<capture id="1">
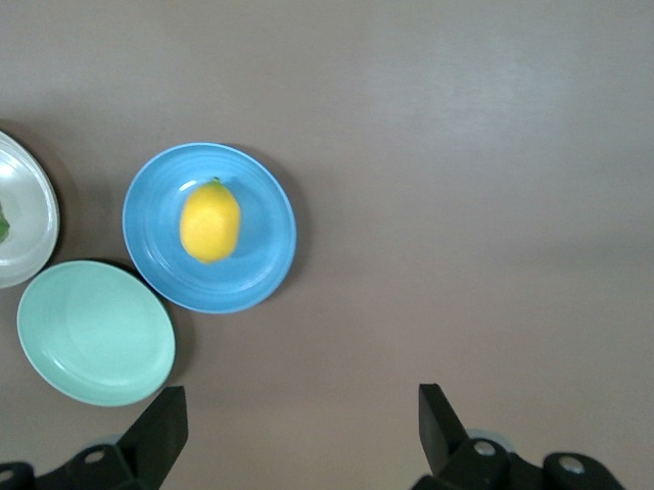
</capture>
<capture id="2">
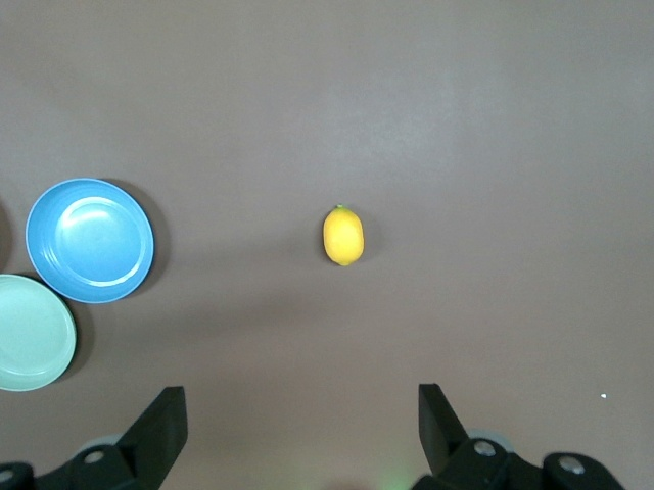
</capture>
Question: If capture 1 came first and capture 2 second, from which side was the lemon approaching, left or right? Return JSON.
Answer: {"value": "left"}

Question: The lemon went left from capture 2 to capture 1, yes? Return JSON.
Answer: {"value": "yes"}

